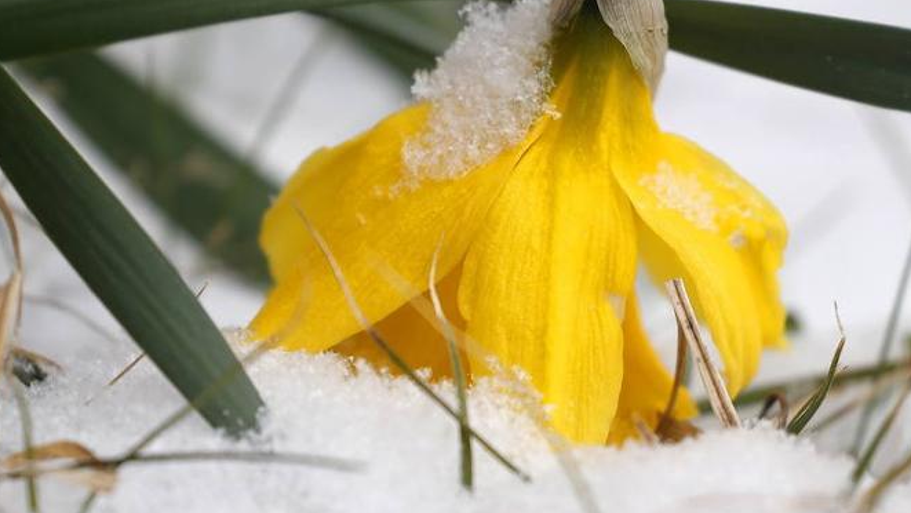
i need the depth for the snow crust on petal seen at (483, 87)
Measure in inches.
About 8.9 in from the camera.
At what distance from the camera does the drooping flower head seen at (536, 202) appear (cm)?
It's about 21.7 cm away.
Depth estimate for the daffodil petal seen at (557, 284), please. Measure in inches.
Around 8.3 in.
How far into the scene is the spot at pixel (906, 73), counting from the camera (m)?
0.223 m, roughly.
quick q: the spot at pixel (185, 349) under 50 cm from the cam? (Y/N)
Y.
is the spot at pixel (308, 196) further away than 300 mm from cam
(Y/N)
N.
